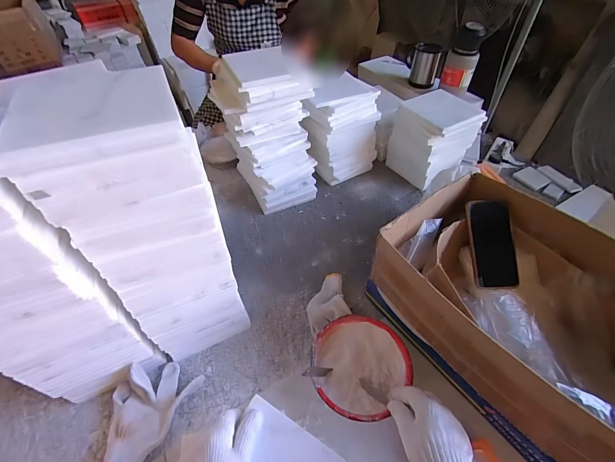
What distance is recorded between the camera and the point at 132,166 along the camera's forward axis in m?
0.31

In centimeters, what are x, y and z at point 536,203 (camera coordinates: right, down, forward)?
(41.7, -5.0, 57.1)

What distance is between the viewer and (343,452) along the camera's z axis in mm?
486

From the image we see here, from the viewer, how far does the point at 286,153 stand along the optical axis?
0.80 m

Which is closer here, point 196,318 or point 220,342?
point 196,318

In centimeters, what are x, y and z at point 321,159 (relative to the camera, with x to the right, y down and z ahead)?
(3.9, -19.5, 85.8)

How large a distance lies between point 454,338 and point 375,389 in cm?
15.7

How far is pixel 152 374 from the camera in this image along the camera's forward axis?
1.882ft

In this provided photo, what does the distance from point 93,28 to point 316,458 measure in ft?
8.04

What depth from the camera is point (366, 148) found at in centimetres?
88.0

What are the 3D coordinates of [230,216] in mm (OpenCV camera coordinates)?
(-203, -39, 828)

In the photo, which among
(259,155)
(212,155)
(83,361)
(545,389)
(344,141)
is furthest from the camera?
(212,155)

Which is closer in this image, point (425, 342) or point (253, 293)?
point (425, 342)

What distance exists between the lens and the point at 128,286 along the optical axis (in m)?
0.41

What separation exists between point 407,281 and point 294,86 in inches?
17.37

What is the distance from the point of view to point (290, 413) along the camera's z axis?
53.0 centimetres

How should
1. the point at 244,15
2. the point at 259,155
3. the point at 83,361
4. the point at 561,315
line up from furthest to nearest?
the point at 244,15 → the point at 259,155 → the point at 561,315 → the point at 83,361

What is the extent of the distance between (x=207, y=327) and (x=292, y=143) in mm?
470

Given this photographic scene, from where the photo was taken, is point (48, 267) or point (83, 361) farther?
point (83, 361)

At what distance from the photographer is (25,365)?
417 millimetres

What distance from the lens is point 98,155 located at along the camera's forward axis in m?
0.28

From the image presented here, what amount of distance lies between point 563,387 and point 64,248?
670 millimetres

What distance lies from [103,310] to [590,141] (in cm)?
121.3
